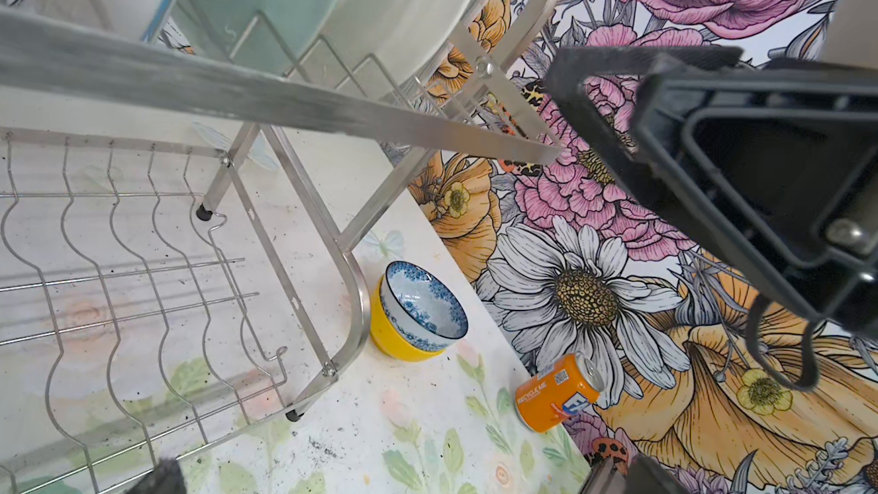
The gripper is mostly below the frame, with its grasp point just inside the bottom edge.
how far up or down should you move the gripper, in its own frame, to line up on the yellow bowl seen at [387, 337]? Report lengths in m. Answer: down by 0.243 meters
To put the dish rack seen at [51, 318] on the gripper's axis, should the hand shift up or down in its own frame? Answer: down
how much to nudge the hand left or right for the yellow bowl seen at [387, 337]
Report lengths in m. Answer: left by 0.020 meters
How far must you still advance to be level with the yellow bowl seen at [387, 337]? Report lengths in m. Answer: 0.349 meters
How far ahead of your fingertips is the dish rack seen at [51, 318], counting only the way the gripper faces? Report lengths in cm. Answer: 21.9 centimeters
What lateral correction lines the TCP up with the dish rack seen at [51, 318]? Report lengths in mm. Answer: left by 268 millimeters
